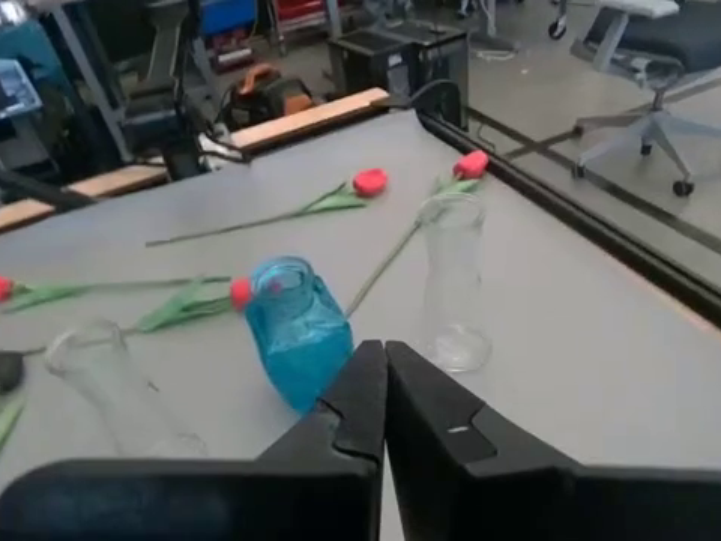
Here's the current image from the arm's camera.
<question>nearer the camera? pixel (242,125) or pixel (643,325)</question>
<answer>That's pixel (643,325).</answer>
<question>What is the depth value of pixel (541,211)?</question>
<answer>Roughly 558 millimetres from the viewpoint.</answer>
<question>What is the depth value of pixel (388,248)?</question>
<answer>Somewhere near 548 millimetres.</answer>
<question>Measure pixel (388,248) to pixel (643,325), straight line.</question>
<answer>Best guess: 256 millimetres.</answer>
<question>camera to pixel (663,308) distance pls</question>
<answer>428 millimetres, roughly.</answer>
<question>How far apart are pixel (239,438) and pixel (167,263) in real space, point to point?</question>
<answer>The distance is about 279 millimetres.</answer>
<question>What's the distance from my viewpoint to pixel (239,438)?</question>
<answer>About 387 millimetres from the camera.</answer>
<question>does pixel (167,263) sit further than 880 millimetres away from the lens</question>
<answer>nope</answer>
